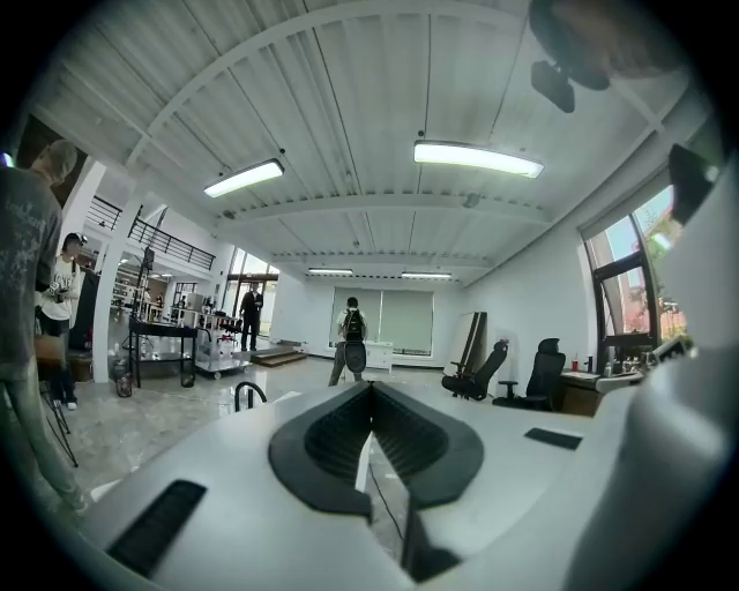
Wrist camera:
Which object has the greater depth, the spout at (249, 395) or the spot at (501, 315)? spot at (501, 315)
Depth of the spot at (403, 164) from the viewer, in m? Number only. 1.61
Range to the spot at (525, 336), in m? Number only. 2.47
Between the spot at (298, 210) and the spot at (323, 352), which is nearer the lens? spot at (298, 210)
